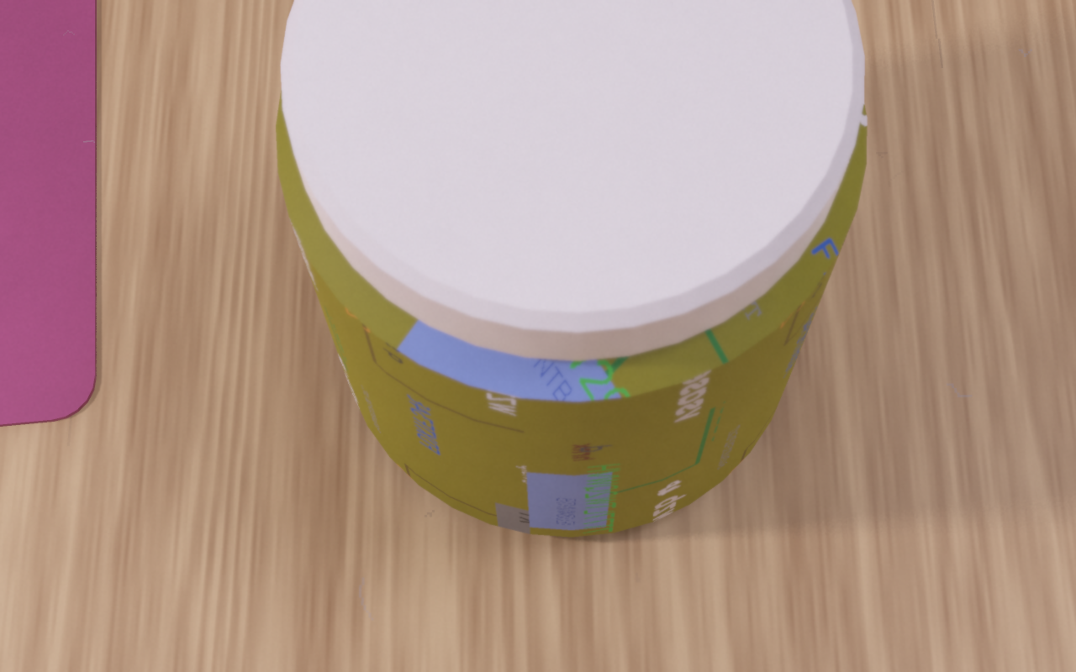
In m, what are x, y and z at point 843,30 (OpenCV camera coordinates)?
(0.043, -0.043, 0.228)

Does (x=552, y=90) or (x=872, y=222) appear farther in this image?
(x=872, y=222)

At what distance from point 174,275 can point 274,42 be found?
5.7cm

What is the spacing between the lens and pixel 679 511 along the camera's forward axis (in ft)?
1.02

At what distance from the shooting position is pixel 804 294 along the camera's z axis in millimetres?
235

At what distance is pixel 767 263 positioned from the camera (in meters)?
0.22

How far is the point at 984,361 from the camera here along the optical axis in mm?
322

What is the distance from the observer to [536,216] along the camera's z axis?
218mm

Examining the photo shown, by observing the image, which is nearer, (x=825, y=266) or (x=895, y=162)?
(x=825, y=266)

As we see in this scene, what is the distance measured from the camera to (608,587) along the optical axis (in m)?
0.31

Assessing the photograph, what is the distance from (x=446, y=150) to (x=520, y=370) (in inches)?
1.27

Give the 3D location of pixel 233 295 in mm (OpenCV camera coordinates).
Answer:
(-62, -8, 329)

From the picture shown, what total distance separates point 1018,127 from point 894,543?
9.5 centimetres

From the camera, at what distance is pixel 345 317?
242 mm

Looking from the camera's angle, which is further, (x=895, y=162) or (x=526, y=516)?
(x=895, y=162)

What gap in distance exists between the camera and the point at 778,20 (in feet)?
0.75

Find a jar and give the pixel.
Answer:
(570, 233)

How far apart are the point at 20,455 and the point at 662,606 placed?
128 millimetres
